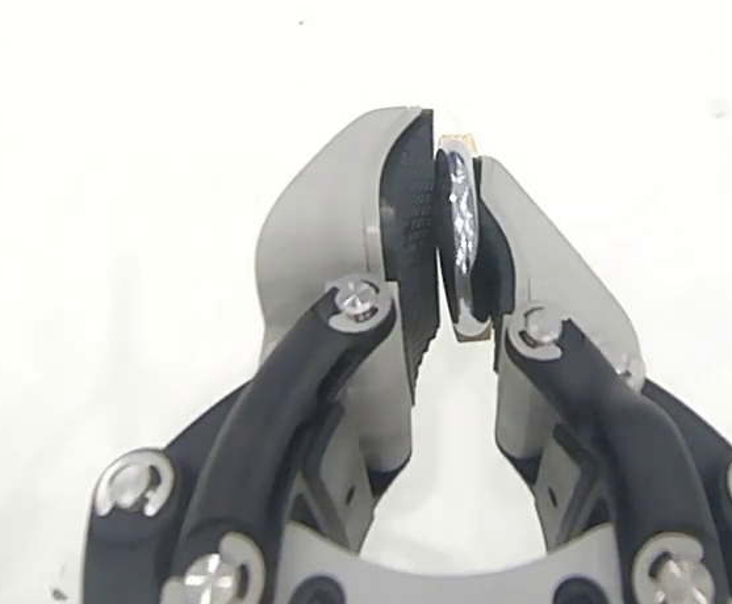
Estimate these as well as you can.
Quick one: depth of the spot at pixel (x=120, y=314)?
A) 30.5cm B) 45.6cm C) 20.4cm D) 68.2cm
C
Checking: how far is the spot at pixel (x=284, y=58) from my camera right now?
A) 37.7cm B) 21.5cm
B
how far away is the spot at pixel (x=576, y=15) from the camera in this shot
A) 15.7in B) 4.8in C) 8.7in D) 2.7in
C
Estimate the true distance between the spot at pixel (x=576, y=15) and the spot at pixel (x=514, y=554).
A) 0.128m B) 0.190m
B
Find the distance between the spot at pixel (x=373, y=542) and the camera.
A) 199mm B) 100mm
A
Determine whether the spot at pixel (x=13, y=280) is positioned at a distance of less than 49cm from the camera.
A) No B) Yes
B
